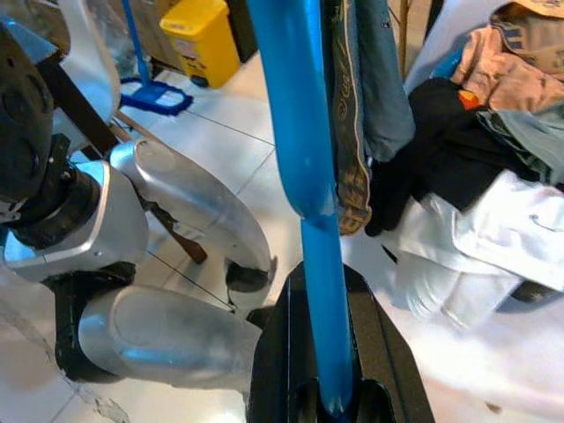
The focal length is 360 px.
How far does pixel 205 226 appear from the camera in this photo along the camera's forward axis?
52.4cm

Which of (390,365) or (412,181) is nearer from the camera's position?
(390,365)

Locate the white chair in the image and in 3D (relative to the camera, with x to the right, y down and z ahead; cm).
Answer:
[546,369], at (36.1, 22.6, 48.8)

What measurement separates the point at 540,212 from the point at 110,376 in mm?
428

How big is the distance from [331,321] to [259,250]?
573mm

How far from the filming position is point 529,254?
31.4 cm

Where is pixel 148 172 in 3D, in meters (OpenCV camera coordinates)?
(-0.169, -0.042, 0.441)

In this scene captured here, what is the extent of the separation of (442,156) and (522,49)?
223 millimetres

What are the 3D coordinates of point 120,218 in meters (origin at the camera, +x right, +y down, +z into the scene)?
(-0.168, 0.014, 0.364)

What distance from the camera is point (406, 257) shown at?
0.421 meters

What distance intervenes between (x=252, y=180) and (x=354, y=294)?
1.201 m

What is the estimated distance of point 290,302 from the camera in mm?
80

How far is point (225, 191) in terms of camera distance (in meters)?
0.543

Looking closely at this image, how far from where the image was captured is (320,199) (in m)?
0.060

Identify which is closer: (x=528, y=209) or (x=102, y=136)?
(x=528, y=209)

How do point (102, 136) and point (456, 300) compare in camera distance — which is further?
point (102, 136)

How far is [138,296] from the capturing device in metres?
0.349

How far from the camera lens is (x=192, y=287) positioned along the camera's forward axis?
1108 mm
